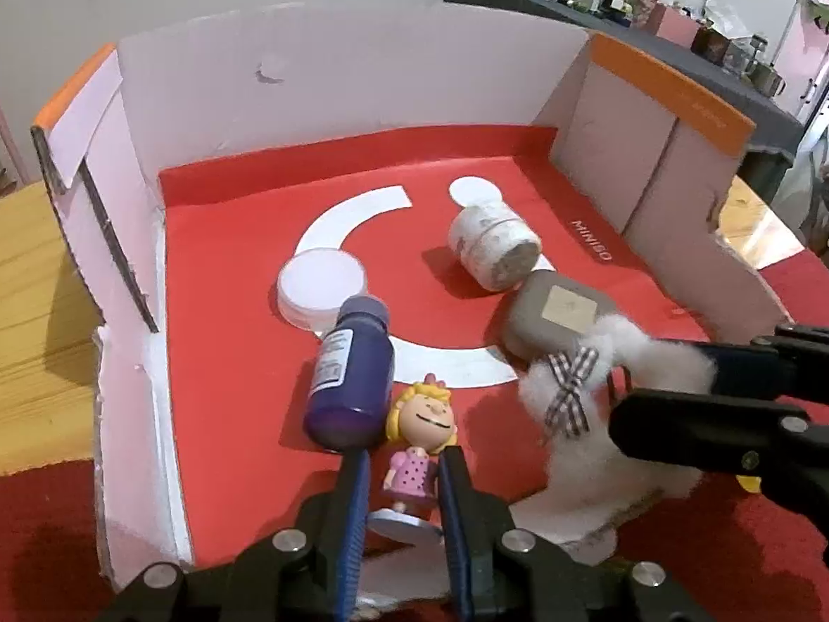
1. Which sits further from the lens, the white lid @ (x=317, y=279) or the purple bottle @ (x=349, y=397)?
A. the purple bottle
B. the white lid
B
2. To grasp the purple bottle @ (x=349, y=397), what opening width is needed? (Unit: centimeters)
2.6 centimeters
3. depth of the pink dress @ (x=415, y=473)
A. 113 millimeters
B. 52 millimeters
A
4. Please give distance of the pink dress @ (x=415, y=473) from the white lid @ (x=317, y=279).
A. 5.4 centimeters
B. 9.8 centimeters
B
